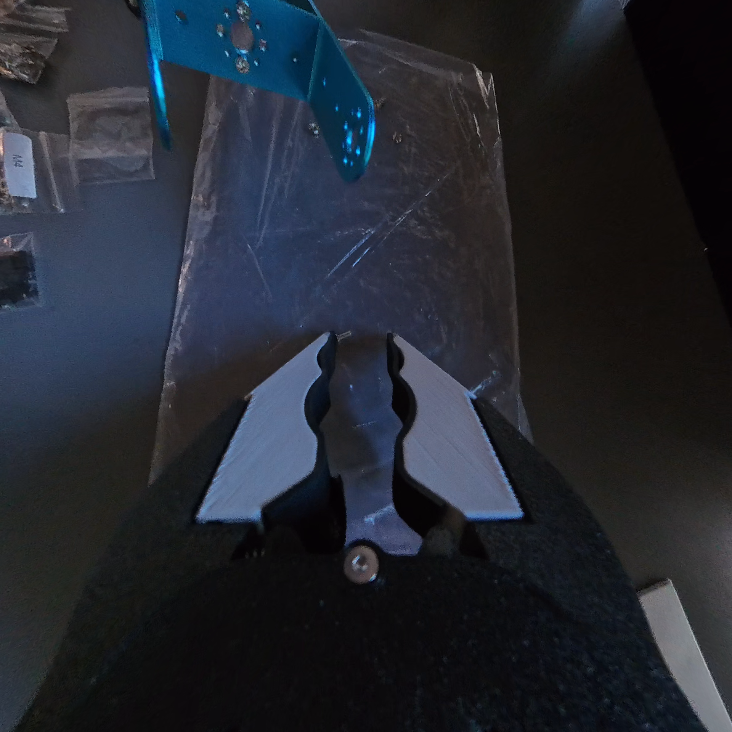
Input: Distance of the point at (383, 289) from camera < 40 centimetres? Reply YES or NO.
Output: YES.
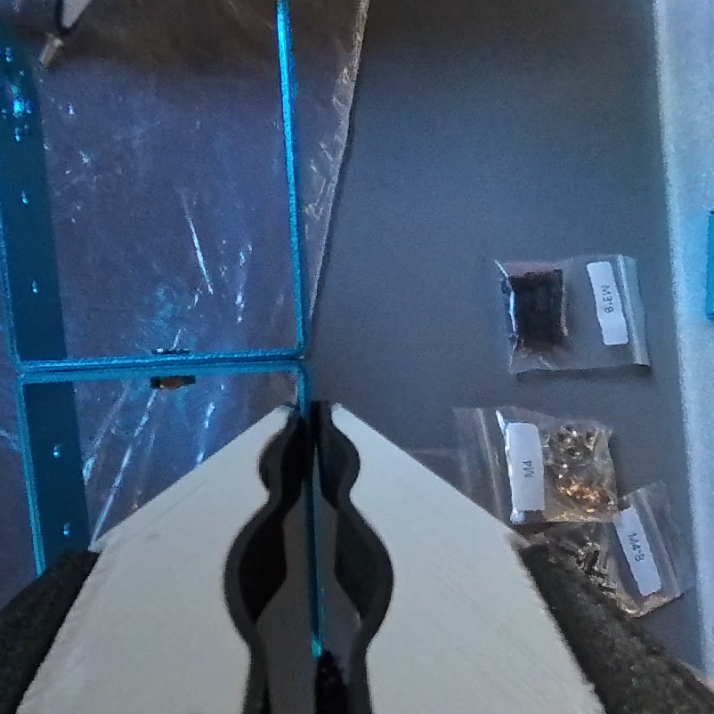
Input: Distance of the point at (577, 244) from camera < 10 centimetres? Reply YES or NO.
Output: NO.
